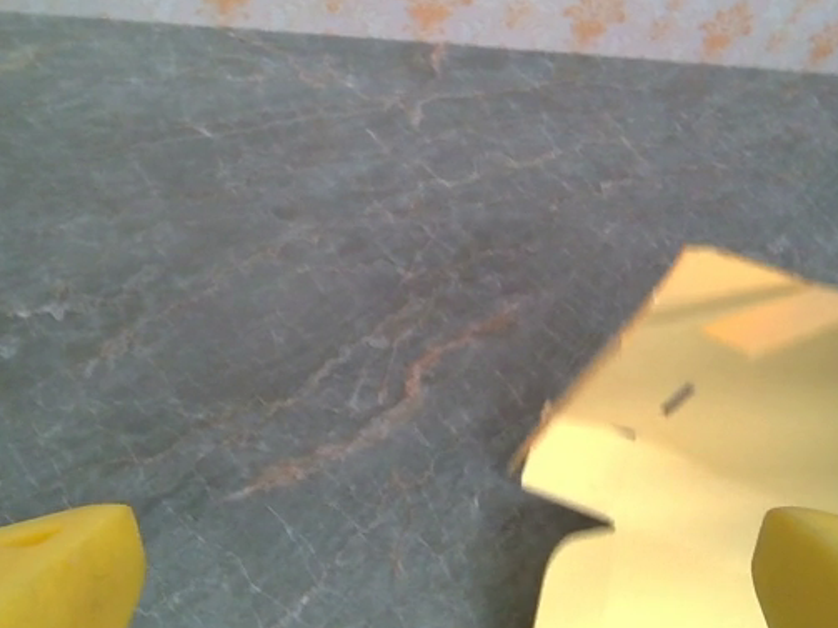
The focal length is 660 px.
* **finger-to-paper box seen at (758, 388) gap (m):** 0.195
